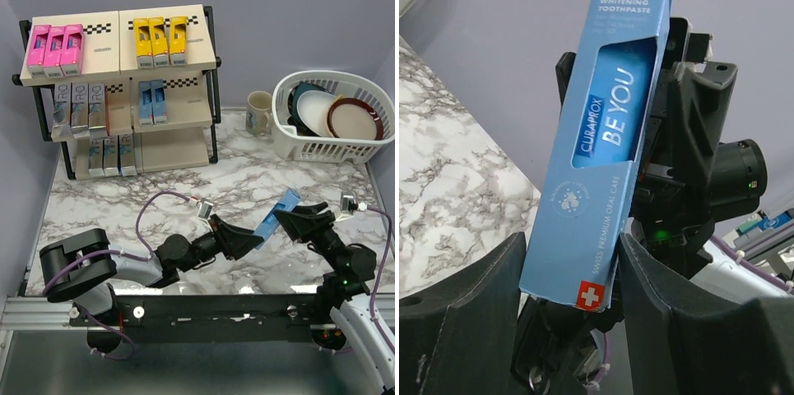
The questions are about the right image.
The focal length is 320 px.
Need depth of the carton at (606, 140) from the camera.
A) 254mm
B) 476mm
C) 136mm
C) 136mm
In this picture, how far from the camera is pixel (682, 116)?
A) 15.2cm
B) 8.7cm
A) 15.2cm
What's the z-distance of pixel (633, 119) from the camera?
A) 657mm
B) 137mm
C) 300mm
B) 137mm
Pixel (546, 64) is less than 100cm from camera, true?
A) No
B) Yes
B) Yes
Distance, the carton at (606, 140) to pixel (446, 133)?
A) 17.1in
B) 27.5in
A) 17.1in
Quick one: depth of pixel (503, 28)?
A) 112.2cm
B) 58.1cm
B) 58.1cm
